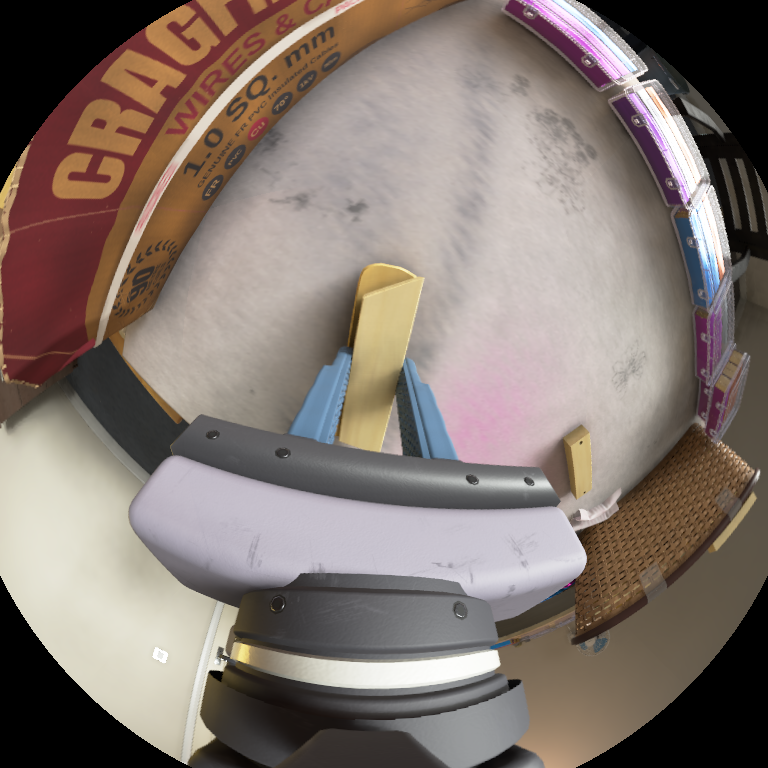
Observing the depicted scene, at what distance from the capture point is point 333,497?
60 millimetres

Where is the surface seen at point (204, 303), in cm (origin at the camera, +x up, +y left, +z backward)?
(8.0, 17.9, -20.6)

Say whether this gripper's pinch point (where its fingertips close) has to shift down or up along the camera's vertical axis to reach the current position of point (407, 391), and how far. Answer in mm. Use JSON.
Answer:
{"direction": "down", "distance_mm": 19}

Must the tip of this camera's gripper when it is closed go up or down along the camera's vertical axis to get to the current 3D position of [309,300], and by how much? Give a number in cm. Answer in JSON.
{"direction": "up", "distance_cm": 5.8}

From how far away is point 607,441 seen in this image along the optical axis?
0.296 meters

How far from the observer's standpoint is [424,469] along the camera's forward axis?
0.249ft

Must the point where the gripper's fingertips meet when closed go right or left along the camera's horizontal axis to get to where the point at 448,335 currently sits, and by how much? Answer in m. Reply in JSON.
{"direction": "right", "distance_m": 0.066}

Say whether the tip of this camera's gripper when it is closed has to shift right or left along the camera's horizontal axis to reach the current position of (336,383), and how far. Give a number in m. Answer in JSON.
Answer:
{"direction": "left", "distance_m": 0.018}

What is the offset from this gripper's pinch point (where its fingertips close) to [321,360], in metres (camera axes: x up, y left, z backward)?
(0.007, 0.051, -0.028)

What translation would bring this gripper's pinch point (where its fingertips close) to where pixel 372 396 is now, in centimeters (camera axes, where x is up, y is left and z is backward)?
(-2.4, 0.1, 1.1)

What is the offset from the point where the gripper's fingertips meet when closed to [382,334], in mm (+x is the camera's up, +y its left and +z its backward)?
(20, -6, 32)

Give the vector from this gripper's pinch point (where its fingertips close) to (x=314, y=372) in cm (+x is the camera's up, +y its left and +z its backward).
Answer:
(-0.4, 5.9, -3.3)

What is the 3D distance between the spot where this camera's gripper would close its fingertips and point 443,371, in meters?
0.073

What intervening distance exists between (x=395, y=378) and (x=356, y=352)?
0.035 meters

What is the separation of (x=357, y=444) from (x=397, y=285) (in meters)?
0.132

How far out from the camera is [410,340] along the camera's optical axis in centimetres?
22.9

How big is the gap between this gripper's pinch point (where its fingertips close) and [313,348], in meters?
0.064

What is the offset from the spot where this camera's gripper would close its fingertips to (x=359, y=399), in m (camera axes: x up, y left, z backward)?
(-0.026, 0.011, 0.010)

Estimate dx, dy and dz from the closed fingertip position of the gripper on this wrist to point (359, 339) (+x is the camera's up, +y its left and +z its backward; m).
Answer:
(0.016, 0.009, 0.031)

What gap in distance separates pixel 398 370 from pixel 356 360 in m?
0.031
